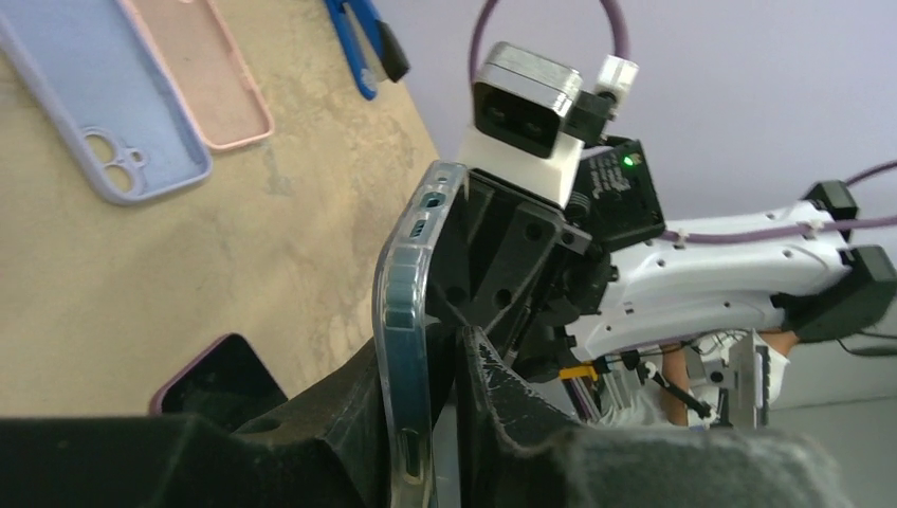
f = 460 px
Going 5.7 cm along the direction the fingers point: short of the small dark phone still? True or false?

false

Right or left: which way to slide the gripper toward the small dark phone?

left

